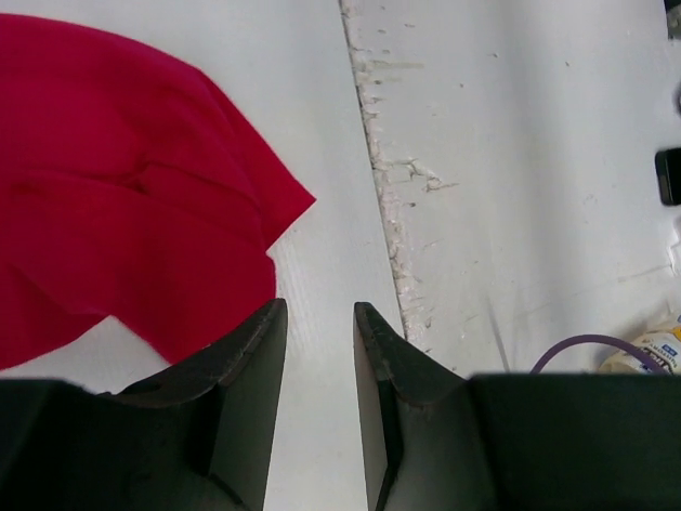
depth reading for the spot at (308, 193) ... 332 millimetres
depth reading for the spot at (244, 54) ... 321 millimetres
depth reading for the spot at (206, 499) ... 72 millimetres
